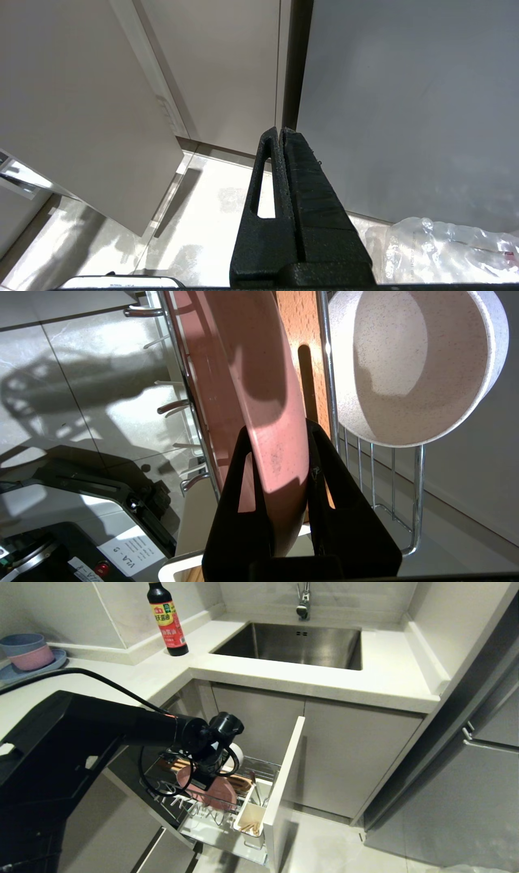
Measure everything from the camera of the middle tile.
The depth of the point at column 179, row 461 is 770 mm.
The depth of the point at column 498, row 503 is 281 mm.
The depth of the point at column 17, row 413 is 665 mm.
The depth of the point at column 116, row 515 is 525 mm.
The depth of the point at column 430, row 370 is 185 mm.
The depth of the point at column 160, row 505 is 689 mm.
The camera sees the point at column 62, row 307 at a depth of 617 mm.
The actual distance between the point at column 17, row 413 and the point at column 62, row 307 is close to 291 mm.
